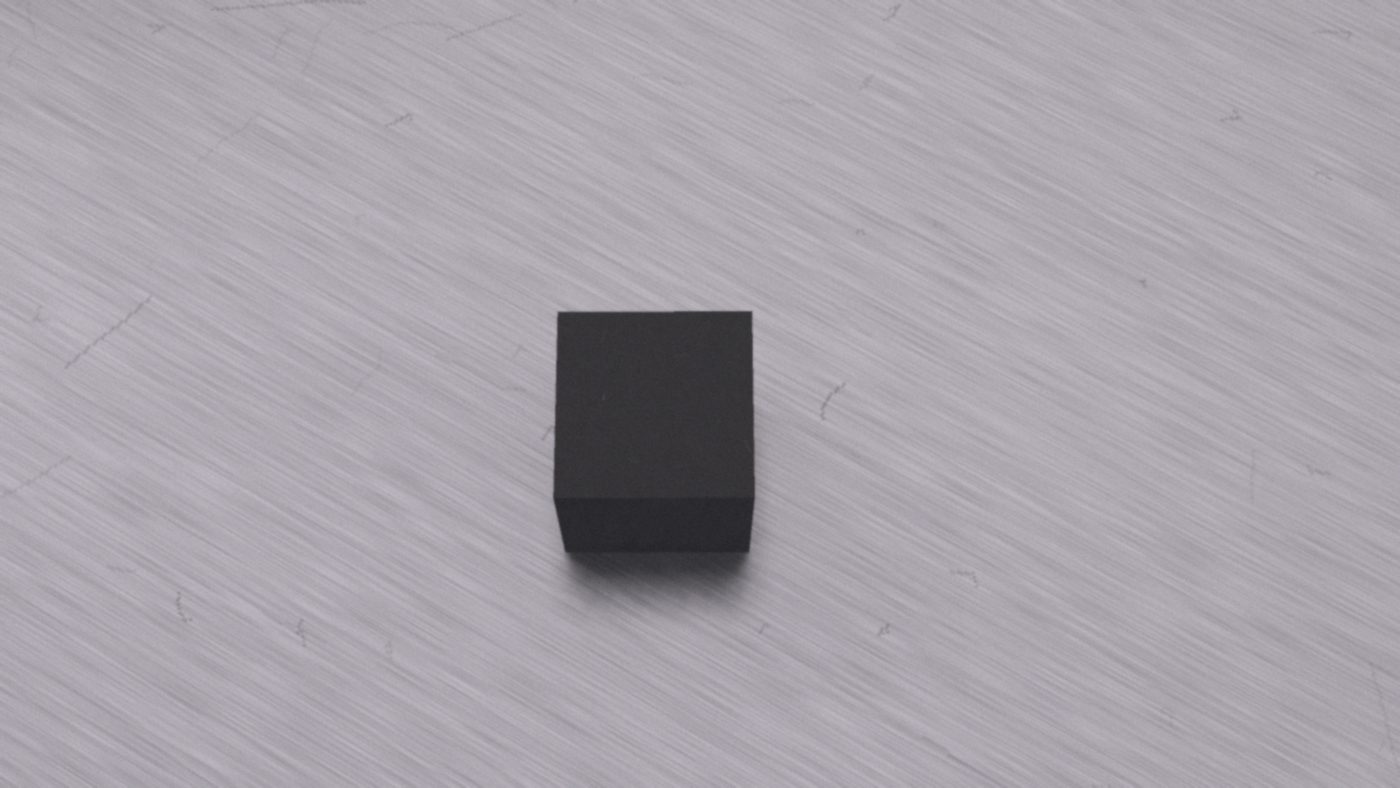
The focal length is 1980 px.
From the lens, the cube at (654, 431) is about thirty-five centimetres away.
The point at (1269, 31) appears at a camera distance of forty-two centimetres.
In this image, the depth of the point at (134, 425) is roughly thirty-eight centimetres.
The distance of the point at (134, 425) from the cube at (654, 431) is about eleven centimetres.
